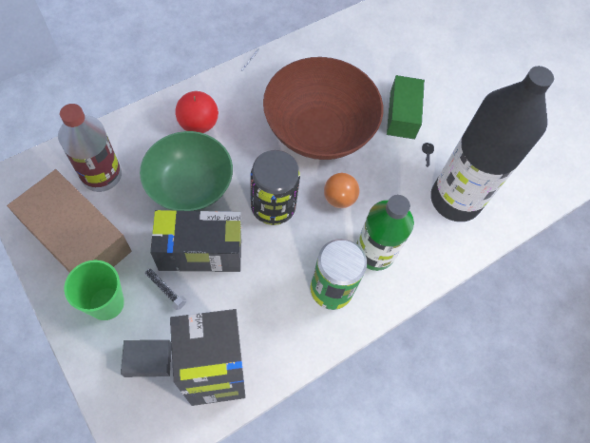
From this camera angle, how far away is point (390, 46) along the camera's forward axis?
108.0 centimetres

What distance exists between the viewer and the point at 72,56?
6.561 ft

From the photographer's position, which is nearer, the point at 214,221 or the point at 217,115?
the point at 214,221

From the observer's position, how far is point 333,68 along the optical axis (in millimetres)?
981

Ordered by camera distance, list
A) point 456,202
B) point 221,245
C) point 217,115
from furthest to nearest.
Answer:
point 217,115
point 456,202
point 221,245

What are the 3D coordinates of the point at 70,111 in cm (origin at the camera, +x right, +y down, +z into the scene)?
(-30.4, -14.9, 77.5)

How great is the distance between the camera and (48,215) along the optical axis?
0.820m

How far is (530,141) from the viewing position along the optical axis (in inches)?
28.37

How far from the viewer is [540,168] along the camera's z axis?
0.984 m

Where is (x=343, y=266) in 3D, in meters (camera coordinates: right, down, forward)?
(0.064, 0.059, 0.754)

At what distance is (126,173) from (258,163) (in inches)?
9.81

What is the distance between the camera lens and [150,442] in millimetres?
762

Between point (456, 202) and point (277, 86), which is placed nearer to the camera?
point (456, 202)

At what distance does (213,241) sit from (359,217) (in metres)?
0.251

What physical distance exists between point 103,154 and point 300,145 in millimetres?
319

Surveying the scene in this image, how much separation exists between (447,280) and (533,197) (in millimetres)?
224

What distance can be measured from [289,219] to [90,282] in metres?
0.309

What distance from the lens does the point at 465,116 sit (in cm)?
102.1

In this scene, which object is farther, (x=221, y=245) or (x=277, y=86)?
(x=277, y=86)

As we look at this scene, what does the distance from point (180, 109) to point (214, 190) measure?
142mm

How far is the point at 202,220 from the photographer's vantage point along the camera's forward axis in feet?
2.693

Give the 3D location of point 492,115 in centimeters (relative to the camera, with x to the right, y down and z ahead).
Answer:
(24.9, -13.4, 72.1)

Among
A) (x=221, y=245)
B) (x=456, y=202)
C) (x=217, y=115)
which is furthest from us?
(x=217, y=115)
